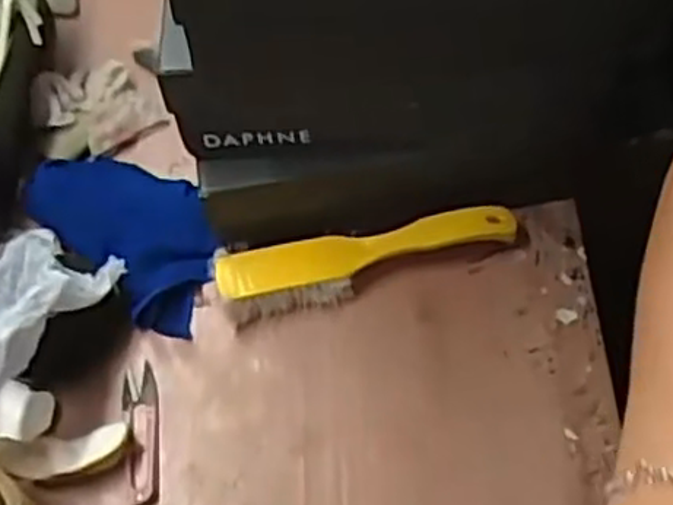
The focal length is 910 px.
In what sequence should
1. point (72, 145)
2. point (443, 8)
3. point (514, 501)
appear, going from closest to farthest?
point (443, 8) < point (514, 501) < point (72, 145)

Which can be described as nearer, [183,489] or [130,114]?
[183,489]

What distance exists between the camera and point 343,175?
25.76 inches

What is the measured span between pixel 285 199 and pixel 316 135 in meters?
0.06

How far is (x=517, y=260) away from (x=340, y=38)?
25.4cm

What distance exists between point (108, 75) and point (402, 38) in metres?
0.34

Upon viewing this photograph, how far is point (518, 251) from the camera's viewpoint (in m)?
0.71

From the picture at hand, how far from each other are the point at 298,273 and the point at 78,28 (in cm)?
35.5

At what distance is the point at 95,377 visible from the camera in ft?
2.22

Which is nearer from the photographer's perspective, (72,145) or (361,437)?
(361,437)

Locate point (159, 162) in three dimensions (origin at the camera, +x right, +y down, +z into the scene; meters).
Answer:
(-0.143, -0.075, 0.772)

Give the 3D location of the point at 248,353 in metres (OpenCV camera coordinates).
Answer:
(-0.062, 0.073, 0.680)

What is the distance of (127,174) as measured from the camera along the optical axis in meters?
0.75

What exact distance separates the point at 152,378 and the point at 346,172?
7.93 inches

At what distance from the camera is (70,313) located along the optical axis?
0.66 m

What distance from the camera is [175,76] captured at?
0.58 meters

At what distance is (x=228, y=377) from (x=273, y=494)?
0.302 ft

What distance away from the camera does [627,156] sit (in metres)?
1.07

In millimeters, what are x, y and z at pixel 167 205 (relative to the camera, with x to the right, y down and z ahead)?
(-128, -37, 725)

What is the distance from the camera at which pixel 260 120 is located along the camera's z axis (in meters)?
0.62

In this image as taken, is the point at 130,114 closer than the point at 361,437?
No

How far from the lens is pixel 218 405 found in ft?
2.19

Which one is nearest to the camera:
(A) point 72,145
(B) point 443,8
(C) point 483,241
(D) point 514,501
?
(B) point 443,8
